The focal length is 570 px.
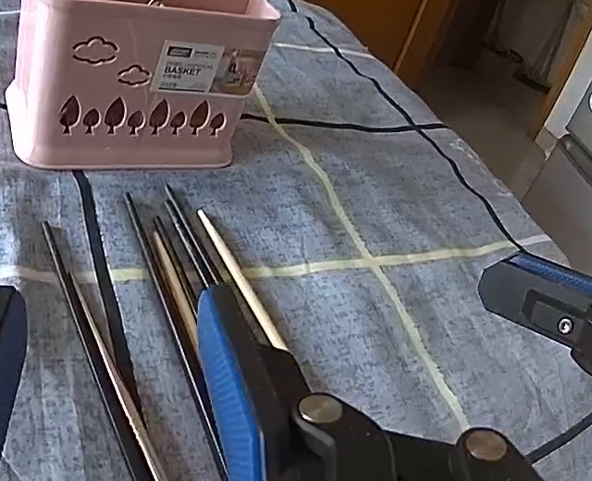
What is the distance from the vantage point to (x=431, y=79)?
9.583 ft

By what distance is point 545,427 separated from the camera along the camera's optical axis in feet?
1.042

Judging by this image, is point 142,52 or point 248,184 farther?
point 248,184

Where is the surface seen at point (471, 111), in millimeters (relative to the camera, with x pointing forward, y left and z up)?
(2847, -948, 623)

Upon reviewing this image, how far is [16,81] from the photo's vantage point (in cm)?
34.1

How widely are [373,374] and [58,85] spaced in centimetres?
23.3

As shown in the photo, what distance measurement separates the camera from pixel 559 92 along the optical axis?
276.7 cm

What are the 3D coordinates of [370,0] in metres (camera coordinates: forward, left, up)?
(1.738, -0.277, 0.755)

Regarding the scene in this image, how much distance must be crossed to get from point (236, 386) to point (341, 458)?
24 millimetres

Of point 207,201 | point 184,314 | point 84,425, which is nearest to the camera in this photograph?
point 84,425

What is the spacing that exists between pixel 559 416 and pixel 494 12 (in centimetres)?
345.0

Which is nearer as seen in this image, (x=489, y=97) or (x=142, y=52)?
(x=142, y=52)

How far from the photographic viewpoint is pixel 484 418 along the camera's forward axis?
30.5cm

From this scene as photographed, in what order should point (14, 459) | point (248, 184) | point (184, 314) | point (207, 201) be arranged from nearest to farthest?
1. point (14, 459)
2. point (184, 314)
3. point (207, 201)
4. point (248, 184)

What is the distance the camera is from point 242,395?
90 mm

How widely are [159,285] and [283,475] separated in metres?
0.215

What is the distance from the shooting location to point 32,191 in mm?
288

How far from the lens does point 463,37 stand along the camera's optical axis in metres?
3.226

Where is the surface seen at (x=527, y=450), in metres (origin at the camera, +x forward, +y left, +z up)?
(0.300, -0.143, -0.123)

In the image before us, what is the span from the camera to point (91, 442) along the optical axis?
20.9 centimetres

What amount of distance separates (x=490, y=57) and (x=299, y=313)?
141.10 inches

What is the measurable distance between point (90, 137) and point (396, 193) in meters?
0.229

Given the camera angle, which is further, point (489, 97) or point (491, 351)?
point (489, 97)
